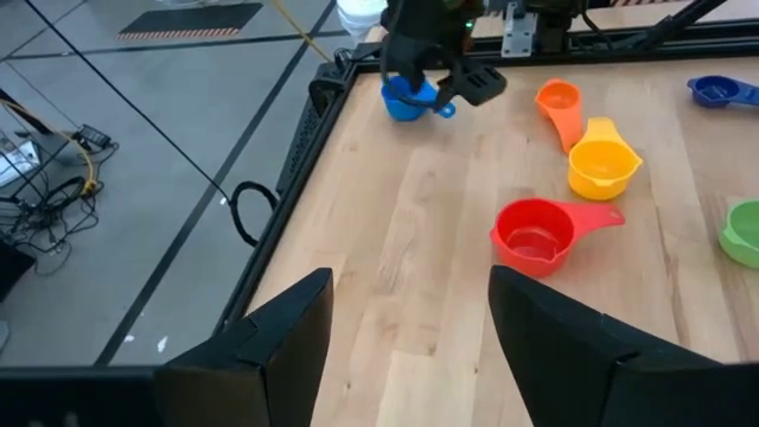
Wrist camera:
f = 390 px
jaw tip to the green cup at (x=739, y=236) distance: 0.45 m
fingertip plane to the red cup at (x=541, y=224): 0.34 m
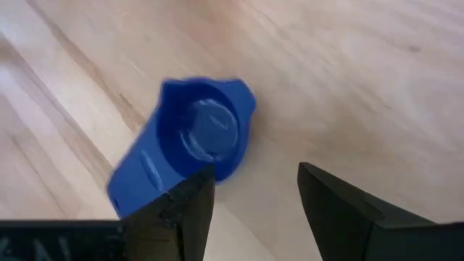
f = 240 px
jaw tip to the dark blue cup distance: 0.04 m
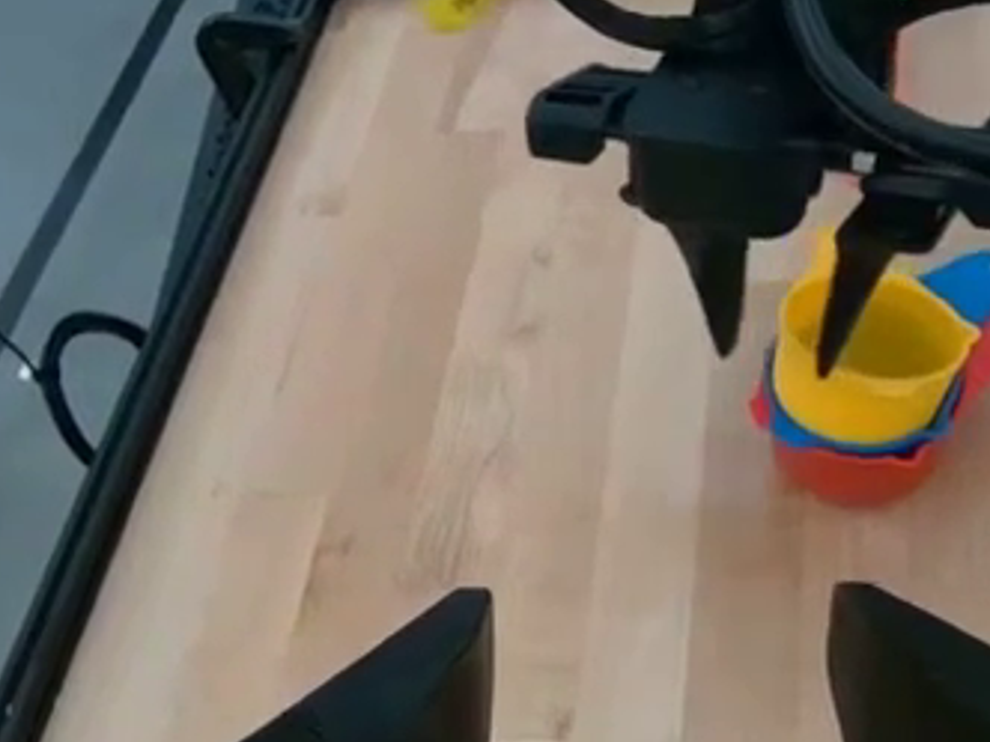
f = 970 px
jaw tip to the yellow cup distance: 0.30 m
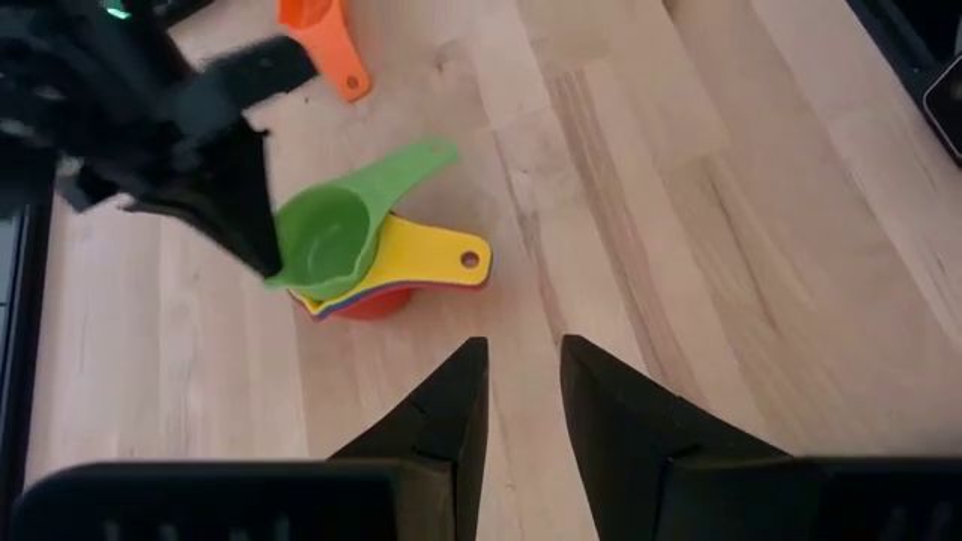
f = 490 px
jaw tip to the green measuring cup distance: 0.24 m
